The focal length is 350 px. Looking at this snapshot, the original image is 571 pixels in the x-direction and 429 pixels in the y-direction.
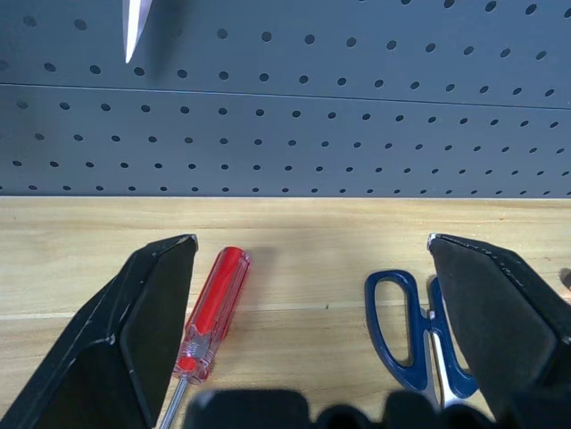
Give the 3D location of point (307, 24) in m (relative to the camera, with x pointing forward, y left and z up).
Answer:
(0.187, -0.012, 0.104)

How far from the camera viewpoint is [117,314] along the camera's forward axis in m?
0.065

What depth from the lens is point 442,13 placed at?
18.8 centimetres

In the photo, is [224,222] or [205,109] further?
[224,222]

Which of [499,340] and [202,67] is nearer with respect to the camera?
[499,340]

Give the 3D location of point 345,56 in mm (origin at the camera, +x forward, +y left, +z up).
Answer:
(204, -36, 94)

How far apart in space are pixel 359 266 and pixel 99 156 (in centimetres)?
20.2

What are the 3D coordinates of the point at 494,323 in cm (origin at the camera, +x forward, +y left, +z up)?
(7.6, -4.6, -2.3)

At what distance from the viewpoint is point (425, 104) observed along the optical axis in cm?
23.4

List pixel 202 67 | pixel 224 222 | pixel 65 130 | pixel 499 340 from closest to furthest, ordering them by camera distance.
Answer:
pixel 499 340 → pixel 202 67 → pixel 65 130 → pixel 224 222

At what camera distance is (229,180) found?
0.278m

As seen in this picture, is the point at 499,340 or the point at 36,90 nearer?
the point at 499,340

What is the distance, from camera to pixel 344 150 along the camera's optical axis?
262 mm

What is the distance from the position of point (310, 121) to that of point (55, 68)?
153 millimetres

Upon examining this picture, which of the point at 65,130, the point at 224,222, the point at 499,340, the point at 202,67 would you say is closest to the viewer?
the point at 499,340

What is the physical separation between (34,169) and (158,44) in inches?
5.47

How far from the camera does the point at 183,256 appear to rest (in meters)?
0.095

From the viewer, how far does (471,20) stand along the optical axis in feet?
0.631

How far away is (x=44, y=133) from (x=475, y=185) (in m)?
0.333

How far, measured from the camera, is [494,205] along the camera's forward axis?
0.311 m

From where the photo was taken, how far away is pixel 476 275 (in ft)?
0.274

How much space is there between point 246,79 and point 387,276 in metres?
0.161

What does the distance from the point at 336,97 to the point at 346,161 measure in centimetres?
5.8
